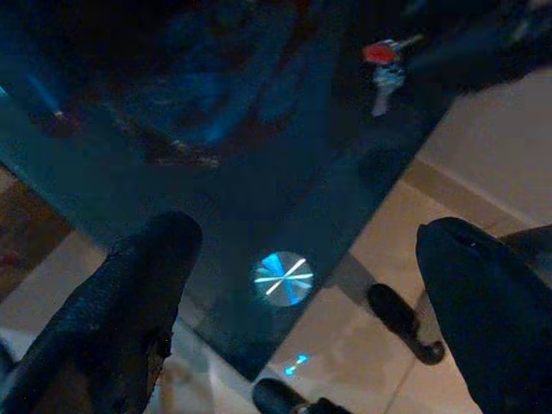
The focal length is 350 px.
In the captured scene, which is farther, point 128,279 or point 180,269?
point 180,269

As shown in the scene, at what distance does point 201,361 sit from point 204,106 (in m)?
0.604

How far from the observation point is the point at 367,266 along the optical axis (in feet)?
2.530

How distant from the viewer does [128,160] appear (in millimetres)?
219

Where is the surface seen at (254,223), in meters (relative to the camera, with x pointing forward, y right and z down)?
(0.205, -0.014, 0.010)

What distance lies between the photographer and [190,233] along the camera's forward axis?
0.303 feet

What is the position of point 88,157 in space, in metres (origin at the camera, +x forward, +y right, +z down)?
(0.219, -0.120, -0.031)

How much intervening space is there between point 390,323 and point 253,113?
0.623 meters

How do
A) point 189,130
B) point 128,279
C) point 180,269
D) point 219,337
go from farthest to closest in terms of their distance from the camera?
point 189,130, point 219,337, point 180,269, point 128,279

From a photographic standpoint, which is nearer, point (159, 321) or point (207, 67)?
point (159, 321)

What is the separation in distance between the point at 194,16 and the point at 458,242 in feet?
0.865

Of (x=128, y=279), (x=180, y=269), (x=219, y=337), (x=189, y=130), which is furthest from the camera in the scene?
(x=189, y=130)

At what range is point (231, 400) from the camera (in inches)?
26.48

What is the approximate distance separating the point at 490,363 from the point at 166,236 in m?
0.073

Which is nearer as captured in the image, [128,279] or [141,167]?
[128,279]

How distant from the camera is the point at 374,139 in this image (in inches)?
8.95

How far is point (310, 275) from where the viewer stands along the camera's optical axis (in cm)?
19.6

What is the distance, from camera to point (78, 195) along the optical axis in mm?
210

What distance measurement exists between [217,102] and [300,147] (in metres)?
0.066

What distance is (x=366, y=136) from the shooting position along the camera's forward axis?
0.228m

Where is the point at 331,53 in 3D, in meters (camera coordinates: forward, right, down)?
(0.252, 0.038, -0.111)

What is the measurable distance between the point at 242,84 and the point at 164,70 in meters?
0.058

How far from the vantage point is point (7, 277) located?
0.728 meters
